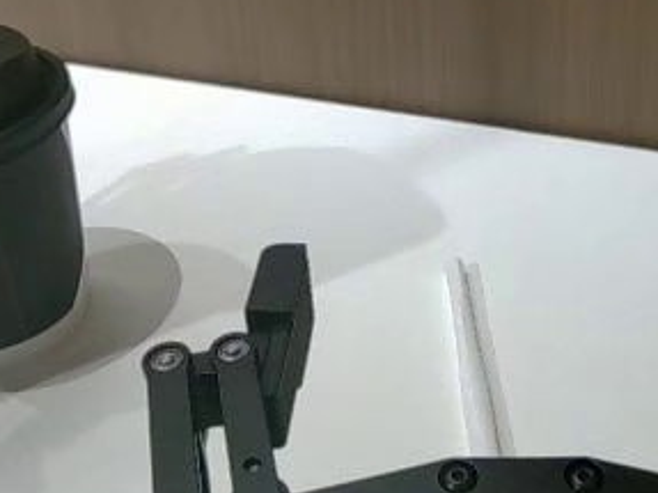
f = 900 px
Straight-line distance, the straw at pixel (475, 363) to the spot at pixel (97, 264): 6.4 in.
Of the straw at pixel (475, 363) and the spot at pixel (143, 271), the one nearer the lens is the straw at pixel (475, 363).
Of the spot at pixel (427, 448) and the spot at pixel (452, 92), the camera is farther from the spot at pixel (452, 92).
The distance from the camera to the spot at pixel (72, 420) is 12.7 in.
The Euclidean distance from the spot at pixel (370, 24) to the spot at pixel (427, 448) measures 8.9 in.
